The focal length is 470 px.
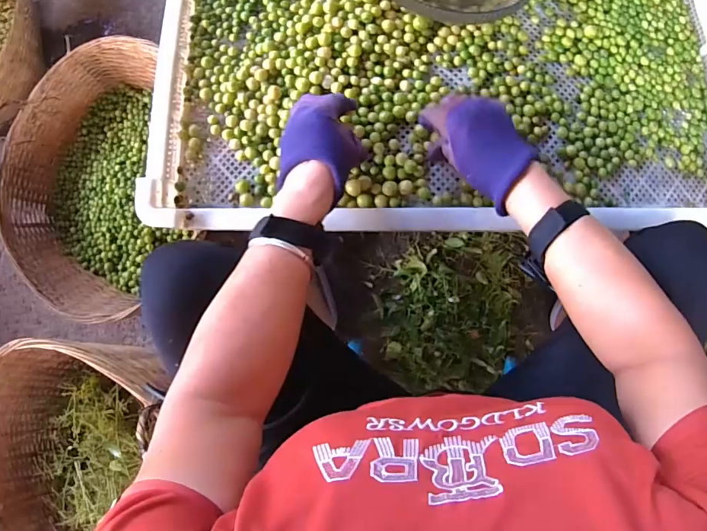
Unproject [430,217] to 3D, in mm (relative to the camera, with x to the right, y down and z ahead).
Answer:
(85, -51, 509)

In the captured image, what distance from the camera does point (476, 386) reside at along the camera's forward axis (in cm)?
84.4

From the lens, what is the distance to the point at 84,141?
0.873 meters

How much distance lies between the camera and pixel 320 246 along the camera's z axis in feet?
2.821

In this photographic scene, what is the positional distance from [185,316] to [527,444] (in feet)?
0.993

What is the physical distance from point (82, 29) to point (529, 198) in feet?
3.839

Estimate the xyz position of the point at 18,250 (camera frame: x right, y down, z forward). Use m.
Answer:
(-0.687, -0.012, 0.786)

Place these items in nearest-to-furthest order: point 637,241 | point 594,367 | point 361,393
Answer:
point 594,367 → point 637,241 → point 361,393

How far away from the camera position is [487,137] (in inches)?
16.64

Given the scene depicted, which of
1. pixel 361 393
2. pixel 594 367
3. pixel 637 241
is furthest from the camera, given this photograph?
pixel 361 393

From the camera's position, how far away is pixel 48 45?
3.169ft

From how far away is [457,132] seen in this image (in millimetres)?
438

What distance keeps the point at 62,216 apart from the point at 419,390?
83.3 cm

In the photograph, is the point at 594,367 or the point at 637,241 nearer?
the point at 594,367

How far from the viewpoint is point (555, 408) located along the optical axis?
0.953 feet

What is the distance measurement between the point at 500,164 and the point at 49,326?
104.1 centimetres

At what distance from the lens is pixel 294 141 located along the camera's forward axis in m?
0.441

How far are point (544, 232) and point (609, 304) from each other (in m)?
0.089

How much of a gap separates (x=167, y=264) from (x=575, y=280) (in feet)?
1.225

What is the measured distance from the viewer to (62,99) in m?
0.825

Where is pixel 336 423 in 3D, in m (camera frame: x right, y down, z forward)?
(-0.009, 0.106, 0.300)

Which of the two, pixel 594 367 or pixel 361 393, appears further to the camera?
pixel 361 393
